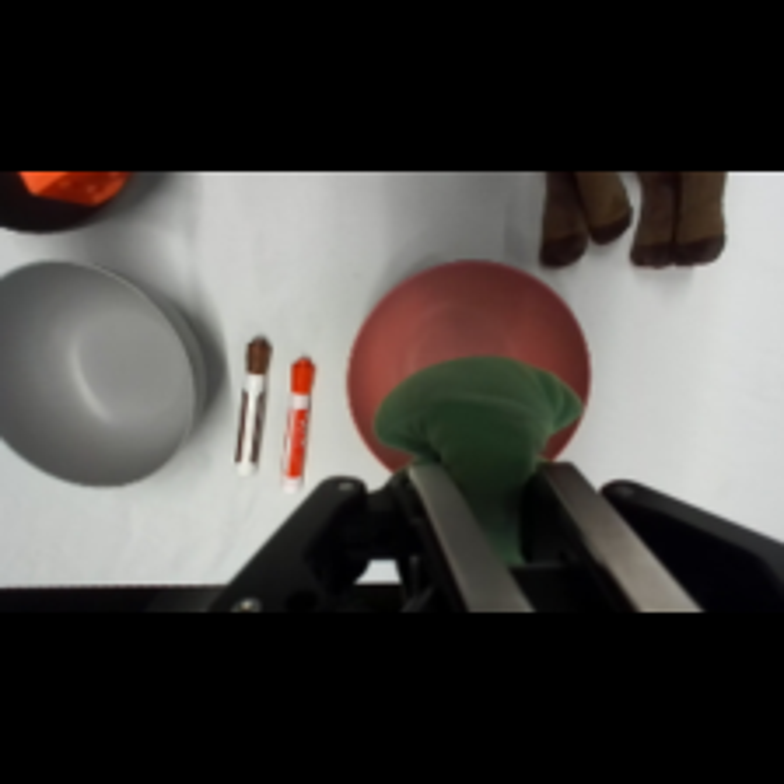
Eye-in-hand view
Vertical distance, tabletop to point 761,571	28 cm.
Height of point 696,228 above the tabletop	4 cm.
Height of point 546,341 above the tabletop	3 cm.
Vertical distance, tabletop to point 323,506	27 cm.
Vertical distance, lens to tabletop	36 cm.
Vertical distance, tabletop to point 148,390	0 cm.
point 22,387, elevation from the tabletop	4 cm.
